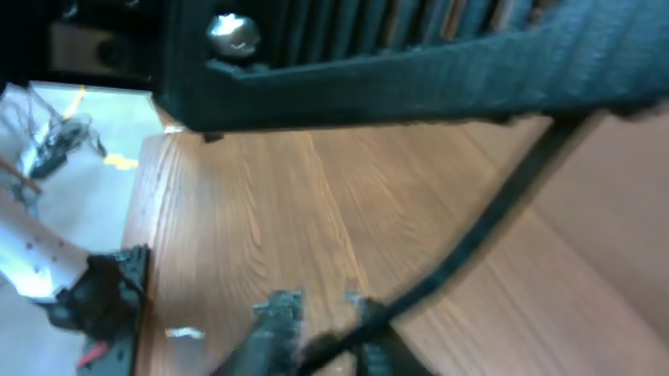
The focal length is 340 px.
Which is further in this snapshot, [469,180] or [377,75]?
[469,180]

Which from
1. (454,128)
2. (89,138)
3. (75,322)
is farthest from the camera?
(89,138)

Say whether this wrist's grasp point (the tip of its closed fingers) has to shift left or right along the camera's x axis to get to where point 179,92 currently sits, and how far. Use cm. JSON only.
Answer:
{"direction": "left", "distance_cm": 3.0}

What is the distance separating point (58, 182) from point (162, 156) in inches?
65.78

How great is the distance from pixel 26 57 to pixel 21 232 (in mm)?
402

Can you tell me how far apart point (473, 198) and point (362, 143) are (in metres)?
0.29

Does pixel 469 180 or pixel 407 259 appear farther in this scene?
pixel 469 180

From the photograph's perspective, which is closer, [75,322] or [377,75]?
[377,75]

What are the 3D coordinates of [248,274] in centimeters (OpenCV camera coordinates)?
(-14.6, 15.3, 59.1)

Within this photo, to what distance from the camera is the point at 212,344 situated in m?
0.51

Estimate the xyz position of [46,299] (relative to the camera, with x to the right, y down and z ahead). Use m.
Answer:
(-0.337, 0.133, 0.397)

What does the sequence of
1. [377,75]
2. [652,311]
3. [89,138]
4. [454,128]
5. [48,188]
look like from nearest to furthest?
1. [377,75]
2. [652,311]
3. [454,128]
4. [48,188]
5. [89,138]

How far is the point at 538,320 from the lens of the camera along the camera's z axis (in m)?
0.51

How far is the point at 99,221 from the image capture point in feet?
5.75

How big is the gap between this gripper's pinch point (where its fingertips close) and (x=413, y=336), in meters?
0.46

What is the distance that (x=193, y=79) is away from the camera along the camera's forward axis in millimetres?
65

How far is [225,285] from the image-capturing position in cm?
57.6

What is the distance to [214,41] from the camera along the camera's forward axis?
0.06 meters

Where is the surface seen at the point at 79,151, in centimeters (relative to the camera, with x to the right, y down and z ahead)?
(-165.9, -22.7, 221.4)

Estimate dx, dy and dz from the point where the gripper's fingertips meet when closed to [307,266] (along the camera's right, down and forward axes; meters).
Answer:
(-0.042, 0.106, 0.501)

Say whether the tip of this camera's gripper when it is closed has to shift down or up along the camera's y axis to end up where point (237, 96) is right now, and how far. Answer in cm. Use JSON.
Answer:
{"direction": "up", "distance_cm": 5.1}

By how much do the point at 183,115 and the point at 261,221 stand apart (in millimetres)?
622

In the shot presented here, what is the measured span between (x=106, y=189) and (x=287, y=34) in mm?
2283

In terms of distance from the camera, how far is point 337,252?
0.61 meters

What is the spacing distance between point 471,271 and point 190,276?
486 mm

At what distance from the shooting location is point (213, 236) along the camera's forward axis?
2.144ft

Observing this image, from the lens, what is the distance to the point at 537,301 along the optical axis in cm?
53.1
